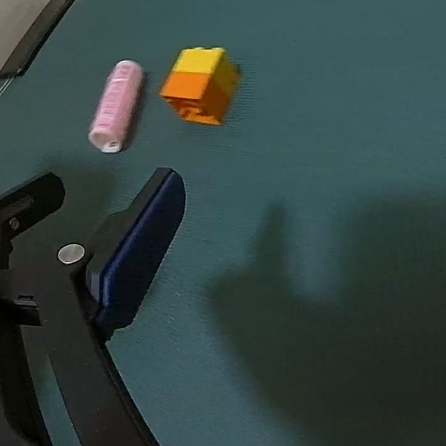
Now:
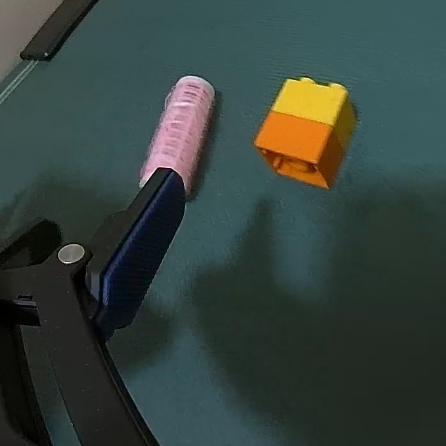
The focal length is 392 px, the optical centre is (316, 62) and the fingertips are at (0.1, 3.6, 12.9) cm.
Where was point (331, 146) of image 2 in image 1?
[213, 90]
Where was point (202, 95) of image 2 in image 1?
[132, 72]
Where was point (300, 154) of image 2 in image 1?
[188, 96]
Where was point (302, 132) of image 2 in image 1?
[191, 81]
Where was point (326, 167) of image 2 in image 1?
[214, 108]
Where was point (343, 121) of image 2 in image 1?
[222, 72]
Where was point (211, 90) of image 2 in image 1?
[140, 70]
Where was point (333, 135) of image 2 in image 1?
[213, 81]
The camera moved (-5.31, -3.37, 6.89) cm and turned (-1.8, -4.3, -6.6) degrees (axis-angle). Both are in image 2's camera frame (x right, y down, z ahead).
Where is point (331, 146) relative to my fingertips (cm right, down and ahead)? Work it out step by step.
Match in image 1: (213, 90)
Lens distortion: small
With the camera's turn undone = (213, 90) rotated by (1.8, 4.3, 6.6) degrees = (242, 67)
Parallax in x = 242 - 331 = -89 px
Pixels from centre = 242 - 316 = -74 px
Depth = (focal length * move right - pixels from centre * move ahead) / parallax = (392 * (-5.31) - (-74) * 6.89) / (-89) = (-2081.52 - (-509.86)) / (-89) = -1571.66 / (-89) = 17.7 cm
Right of the camera = (x - centre x) * depth / focal length = (331 - 316) * 17.7 / 392 = 0.7 cm
Down from the camera = (y - centre y) * depth / focal length = (146 - 62) * 17.7 / 392 = 3.8 cm
Offset = (right, down, depth) - fingertips = (0.7, 3.8, 17.7) - (0.1, 3.6, 12.9) = (0.6, 0.2, 4.8) cm
Is that point where the fingertips would close? no
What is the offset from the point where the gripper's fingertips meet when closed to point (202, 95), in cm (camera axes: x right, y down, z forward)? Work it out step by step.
Match in image 1: (132, 72)
Lens distortion: large, but it mostly cancels out here
With the camera's turn undone = (132, 72) rotated by (1.8, 4.3, 6.6) degrees = (167, 41)
Parallax in y = 41 - 95 = -54 px
Pixels from centre = 41 - 62 = -21 px
Depth = (focal length * move down - pixels from centre * move ahead) / parallax = (392 * (-3.37) - (-21) * 6.89) / (-54) = (-1321.04 - (-144.69)) / (-54) = -1176.35 / (-54) = 21.8 cm
Right of the camera ≈ -6.6 cm
Down from the camera ≈ 1.9 cm
Offset = (right, down, depth) - fingertips = (-6.6, 1.9, 21.8) - (0.1, 3.6, 12.9) = (-6.7, -1.7, 8.9) cm
Is that point where the fingertips would close? no
